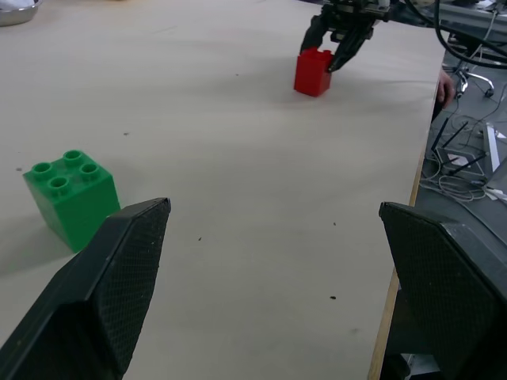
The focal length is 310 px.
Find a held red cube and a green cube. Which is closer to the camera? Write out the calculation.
Held red cube: pixel (314, 72), depth ≈ 33.3 cm
Green cube: pixel (70, 196), depth ≈ 15.0 cm
Depths: 15.0 < 33.3
Answer: green cube
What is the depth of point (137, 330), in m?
0.075
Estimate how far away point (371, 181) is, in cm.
23.4
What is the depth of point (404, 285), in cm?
8.7
